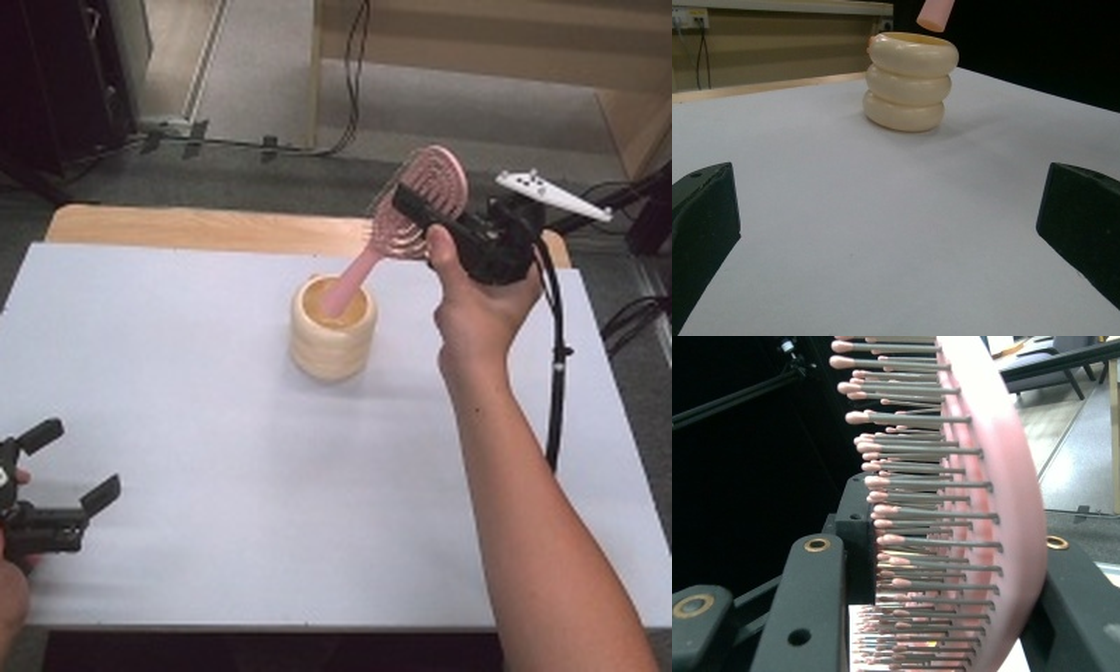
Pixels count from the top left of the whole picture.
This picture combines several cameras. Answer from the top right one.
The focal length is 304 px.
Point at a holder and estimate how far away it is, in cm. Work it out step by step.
Location: (910, 81)
Opposite edges: (866, 79), (951, 85)
Size in pixels = √((951 − 866)² + (85 − 79)²) = 85 px
Actual size ≈ 9.7 cm
Depth = focal length × actual size ÷ size in pixels = 304 × 9.7 ÷ 85 = 34.7 cm
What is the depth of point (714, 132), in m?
0.31
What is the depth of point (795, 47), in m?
1.66
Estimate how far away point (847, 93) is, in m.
0.47
